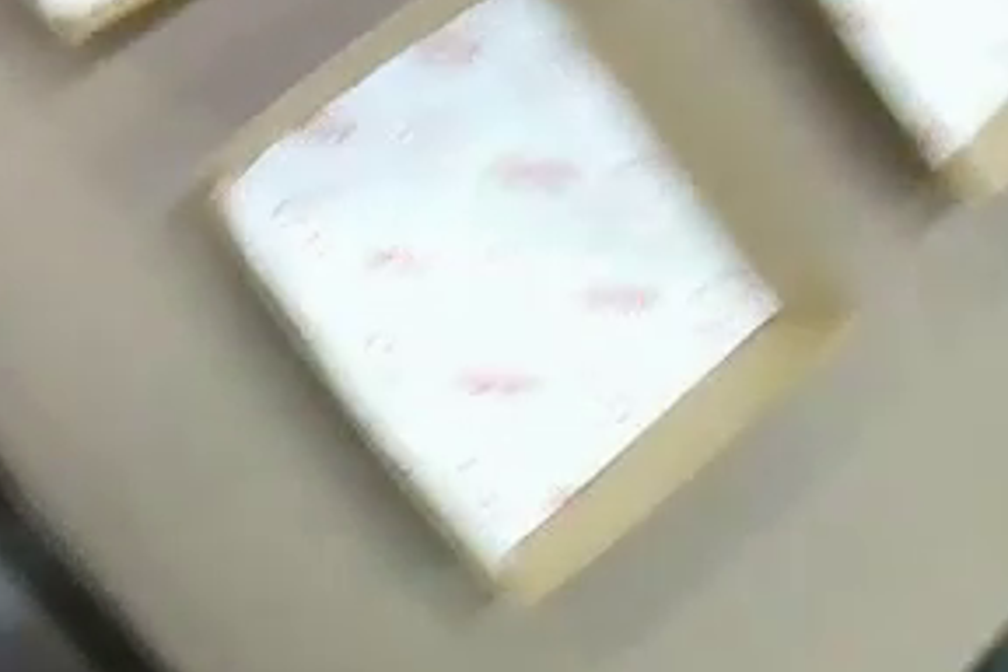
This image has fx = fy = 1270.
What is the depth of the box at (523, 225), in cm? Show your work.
Real size ≈ 15.5 cm
Edge pixels: (377, 31), (703, 465)
Size in the image = √((703 − 377)² + (465 − 31)²) = 543 px
Distance = focal length × real size / size in the image = 1270 × 15.5 / 543 = 36.3 cm
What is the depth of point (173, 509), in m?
0.337
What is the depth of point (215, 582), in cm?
33.9
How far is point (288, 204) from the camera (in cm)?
34.3
